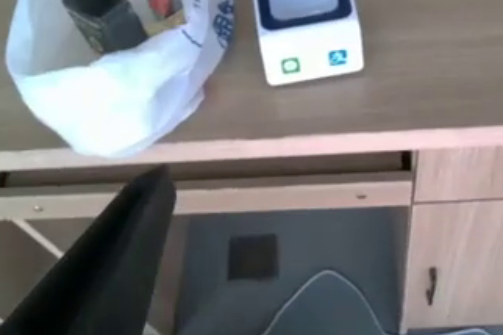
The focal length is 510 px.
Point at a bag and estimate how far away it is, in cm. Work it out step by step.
Position in the image: (111, 99)
Endpoints: (7, 40), (228, 40)
Apparent size = 228 - 7 = 221 px
Real size ≈ 18.3 cm
Depth = focal length * real size / apparent size = 510 * 18.3 / 221 = 42.2 cm
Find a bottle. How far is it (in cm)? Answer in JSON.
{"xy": [108, 24], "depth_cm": 42.0}
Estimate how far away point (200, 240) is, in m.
1.229
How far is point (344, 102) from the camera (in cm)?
47.5
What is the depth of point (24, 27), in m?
0.408
